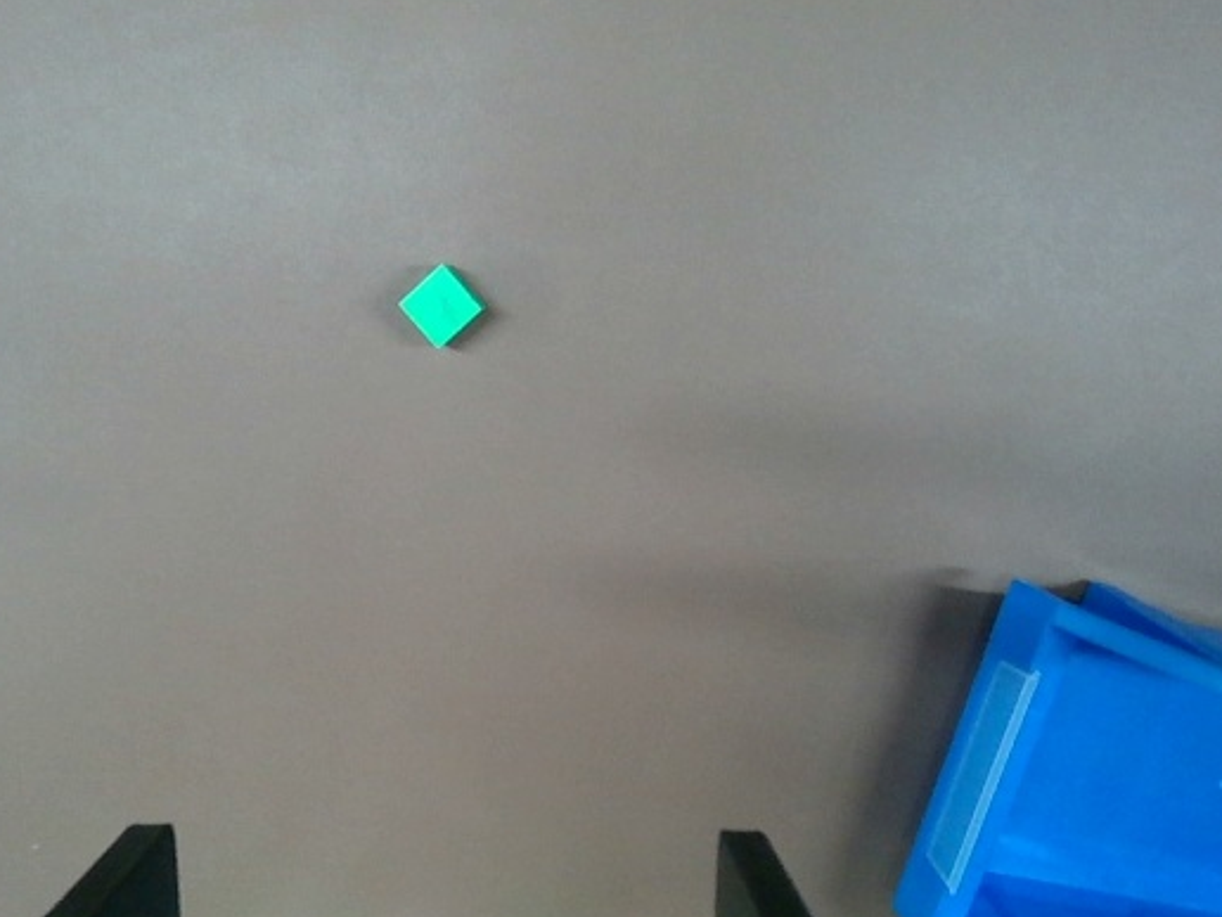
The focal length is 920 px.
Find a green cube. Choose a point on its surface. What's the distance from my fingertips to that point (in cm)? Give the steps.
Where the fingertips would meet: at (449, 888), depth ≈ 16.4 cm
Green cube: at (439, 304), depth ≈ 52.6 cm
Forward = object depth - fingertip depth = 52.6 - 16.4 = 36.2 cm
Right of the fingertips ≈ -2.8 cm
Down from the fingertips ≈ -19.8 cm
Total distance = √(forward² + right² + down²) = √(36.2² + (-2.8)² + (-19.8)²) = 41.4 cm
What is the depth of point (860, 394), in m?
0.560
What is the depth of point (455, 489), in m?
0.588
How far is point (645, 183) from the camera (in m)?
0.533
